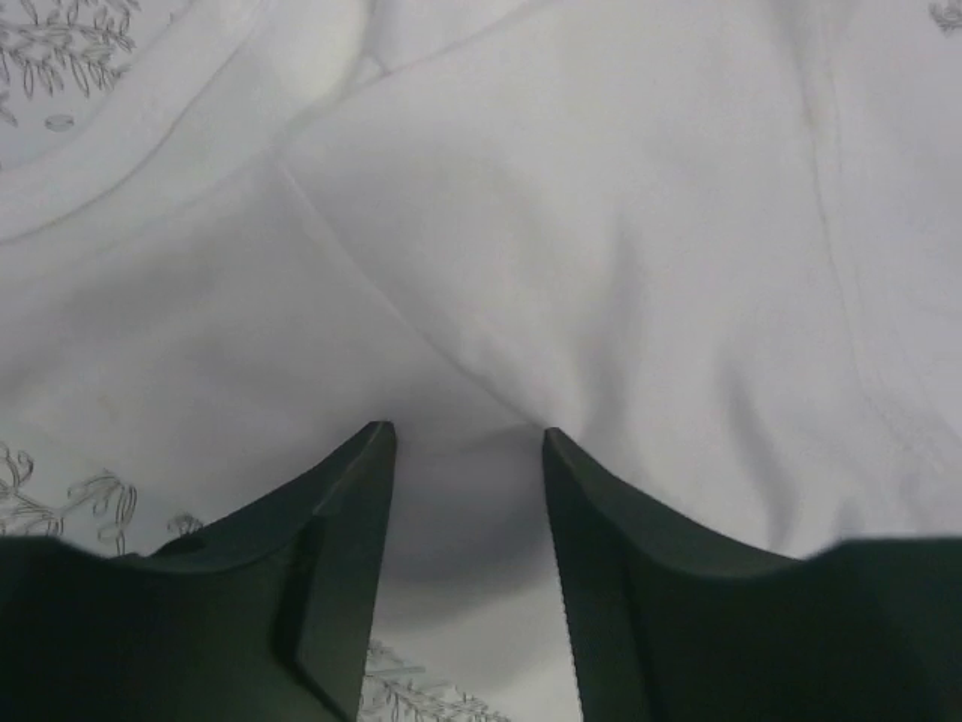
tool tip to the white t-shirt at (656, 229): 0.073m
